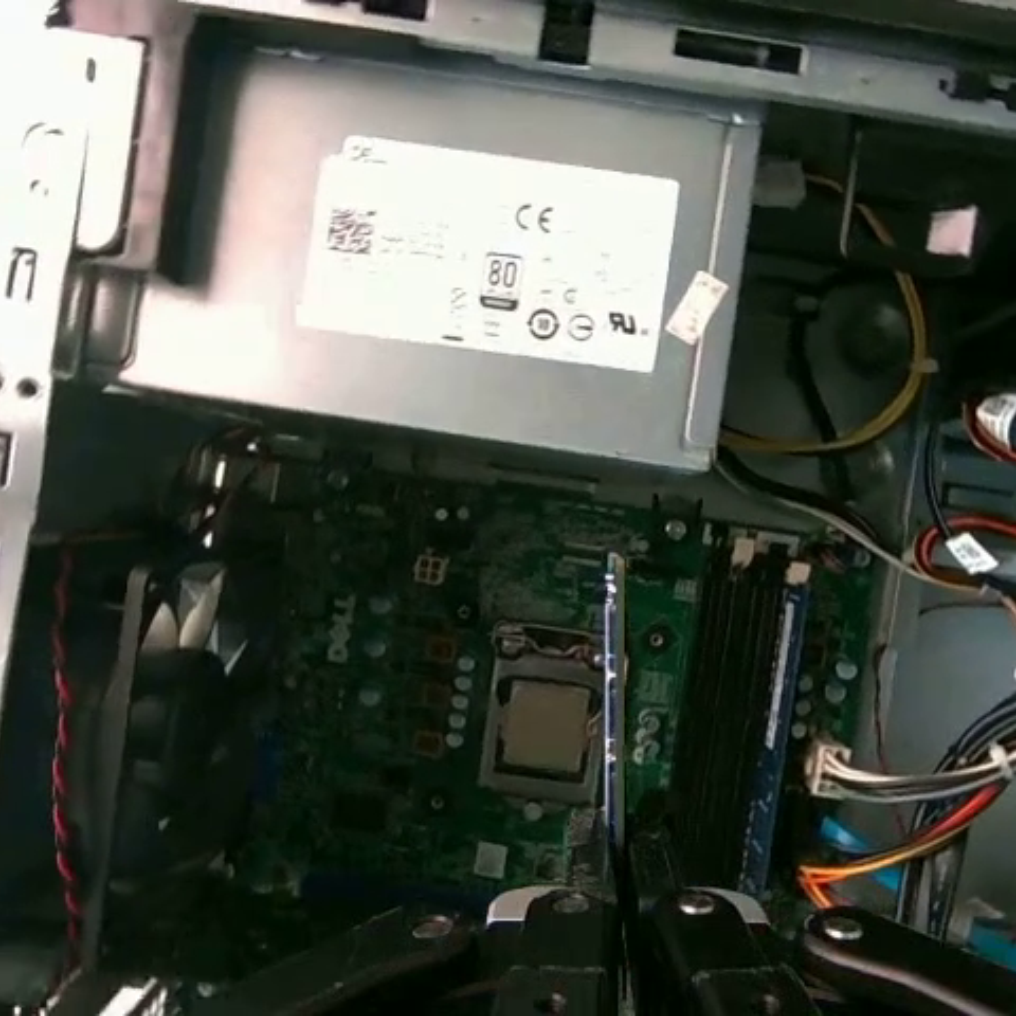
width check, the power supply vs 120 millimeters: is it wider Answer: no
Measure the power supply for me, longest side. Answer: around 119 millimeters
What depth does the camera see the power supply at? Answer: around 182 millimeters
